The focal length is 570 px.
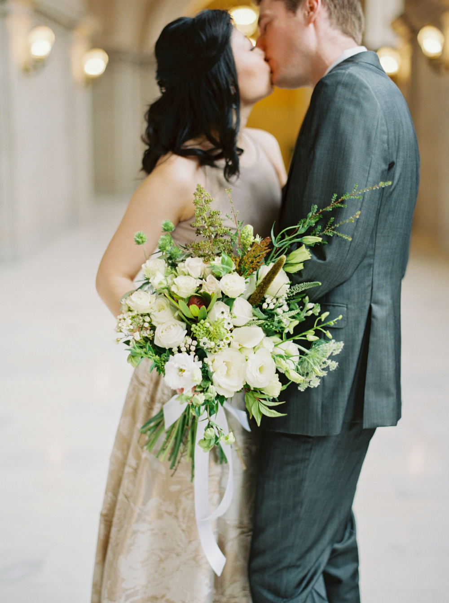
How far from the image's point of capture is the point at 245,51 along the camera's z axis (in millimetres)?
1843

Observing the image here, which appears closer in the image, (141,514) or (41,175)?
(141,514)

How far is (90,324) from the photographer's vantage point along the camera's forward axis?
5.89 meters

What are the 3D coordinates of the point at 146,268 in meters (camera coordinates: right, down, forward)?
(-0.19, -0.08, 1.39)

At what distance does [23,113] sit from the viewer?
901 cm

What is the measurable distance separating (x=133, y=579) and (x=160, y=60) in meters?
1.68

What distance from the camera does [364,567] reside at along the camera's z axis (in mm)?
2688

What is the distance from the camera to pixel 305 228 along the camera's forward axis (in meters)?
1.41

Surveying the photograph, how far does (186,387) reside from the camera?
1.30 meters

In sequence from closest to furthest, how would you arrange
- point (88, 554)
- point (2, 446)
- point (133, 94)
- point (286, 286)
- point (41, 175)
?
point (286, 286), point (88, 554), point (2, 446), point (41, 175), point (133, 94)

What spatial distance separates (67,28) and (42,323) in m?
8.10

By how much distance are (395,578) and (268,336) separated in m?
1.76

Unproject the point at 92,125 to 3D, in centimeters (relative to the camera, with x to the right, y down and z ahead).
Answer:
(-407, -541, 1762)

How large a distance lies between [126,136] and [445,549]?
55.5 ft

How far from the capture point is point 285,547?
69.6 inches

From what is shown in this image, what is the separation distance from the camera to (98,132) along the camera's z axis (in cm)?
1798

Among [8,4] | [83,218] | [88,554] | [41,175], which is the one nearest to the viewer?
[88,554]

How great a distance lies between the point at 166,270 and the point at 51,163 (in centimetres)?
1007

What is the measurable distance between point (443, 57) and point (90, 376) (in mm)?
7880

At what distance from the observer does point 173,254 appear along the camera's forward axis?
4.64 ft

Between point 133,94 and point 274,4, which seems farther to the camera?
point 133,94

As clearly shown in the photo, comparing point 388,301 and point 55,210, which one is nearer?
point 388,301

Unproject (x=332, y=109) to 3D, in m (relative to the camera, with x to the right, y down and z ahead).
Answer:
(0.28, -0.50, 1.50)
